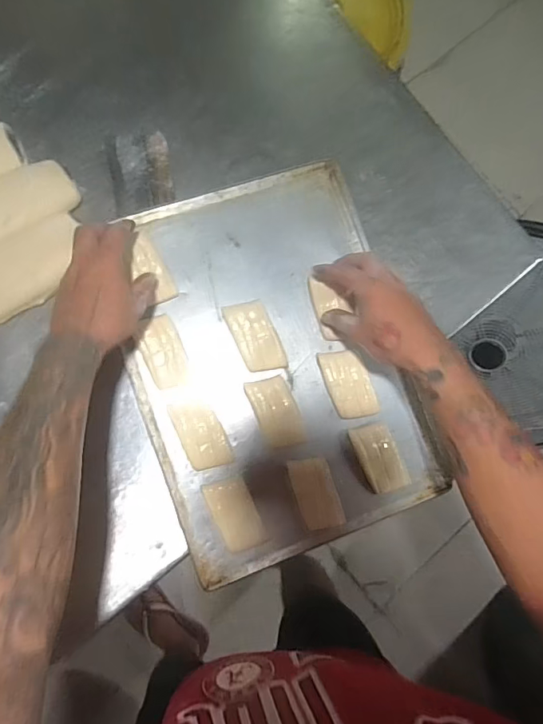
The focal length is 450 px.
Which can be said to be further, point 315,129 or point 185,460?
point 315,129

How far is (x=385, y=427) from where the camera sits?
0.564 meters

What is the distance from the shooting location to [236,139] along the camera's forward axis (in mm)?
607

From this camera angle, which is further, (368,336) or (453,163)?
(453,163)

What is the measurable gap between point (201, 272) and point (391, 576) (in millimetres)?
1134

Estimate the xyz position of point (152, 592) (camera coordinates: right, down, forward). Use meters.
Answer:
(-0.324, 0.630, 1.243)

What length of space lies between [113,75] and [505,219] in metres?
0.601

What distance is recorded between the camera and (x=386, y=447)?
0.559 meters

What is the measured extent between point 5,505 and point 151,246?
347 millimetres

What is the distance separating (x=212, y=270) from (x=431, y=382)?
30.0 cm

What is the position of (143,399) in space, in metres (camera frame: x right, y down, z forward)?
(-0.153, 0.045, 0.544)

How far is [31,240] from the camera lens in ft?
1.819

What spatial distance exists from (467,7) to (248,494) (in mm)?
2038

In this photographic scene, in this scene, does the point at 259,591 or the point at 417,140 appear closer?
the point at 417,140

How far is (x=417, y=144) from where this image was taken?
0.617 meters

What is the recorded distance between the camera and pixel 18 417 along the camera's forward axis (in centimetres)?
34.3

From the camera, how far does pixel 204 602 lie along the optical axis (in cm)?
128.5

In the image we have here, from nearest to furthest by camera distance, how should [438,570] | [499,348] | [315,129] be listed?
[315,129]
[499,348]
[438,570]

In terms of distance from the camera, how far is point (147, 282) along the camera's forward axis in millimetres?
498

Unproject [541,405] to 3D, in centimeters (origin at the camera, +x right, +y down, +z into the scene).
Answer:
(63.1, 10.2, 106.1)

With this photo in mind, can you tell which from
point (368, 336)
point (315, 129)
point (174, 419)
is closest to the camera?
point (368, 336)

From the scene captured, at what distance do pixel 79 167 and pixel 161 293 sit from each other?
207mm

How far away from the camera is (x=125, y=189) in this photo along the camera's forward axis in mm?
589
